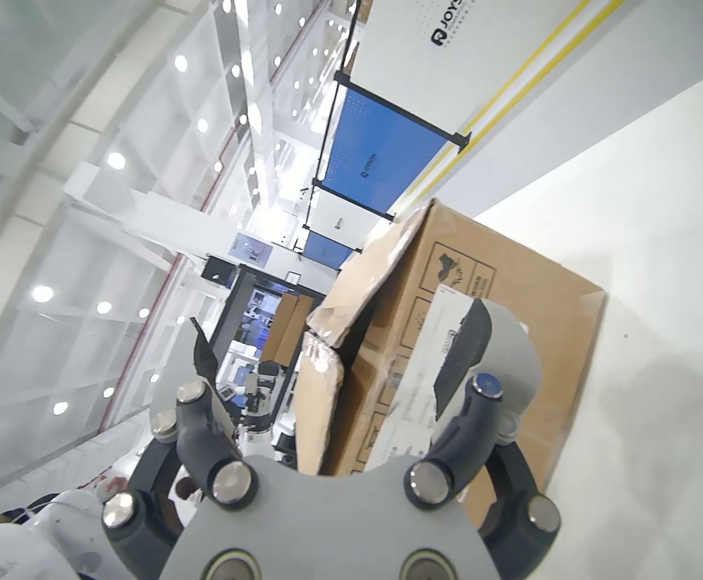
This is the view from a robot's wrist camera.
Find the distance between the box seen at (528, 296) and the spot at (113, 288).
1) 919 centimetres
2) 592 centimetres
2)
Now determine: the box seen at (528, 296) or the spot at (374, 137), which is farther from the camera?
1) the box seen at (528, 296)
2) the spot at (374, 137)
2)
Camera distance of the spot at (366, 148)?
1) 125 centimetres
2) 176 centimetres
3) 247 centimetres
3)
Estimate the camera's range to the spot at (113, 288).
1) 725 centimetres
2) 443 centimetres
2)
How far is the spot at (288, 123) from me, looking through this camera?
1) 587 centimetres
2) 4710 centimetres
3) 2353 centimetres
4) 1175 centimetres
1)
